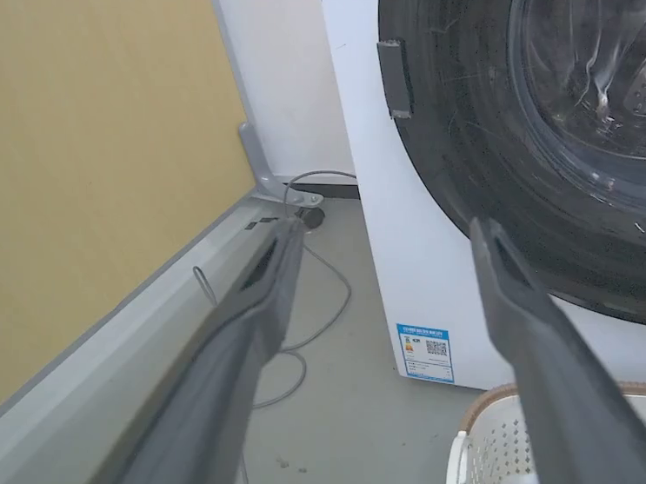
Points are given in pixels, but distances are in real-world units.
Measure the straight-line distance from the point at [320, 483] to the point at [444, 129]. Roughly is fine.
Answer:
The distance separating the point at [320, 483] and the point at [444, 129] is roughly 49 cm.
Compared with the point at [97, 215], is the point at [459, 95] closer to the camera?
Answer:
yes
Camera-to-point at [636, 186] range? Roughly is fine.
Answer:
The point at [636, 186] is at a depth of 34 cm.
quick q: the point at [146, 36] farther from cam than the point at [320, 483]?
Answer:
yes
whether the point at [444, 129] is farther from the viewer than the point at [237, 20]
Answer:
no
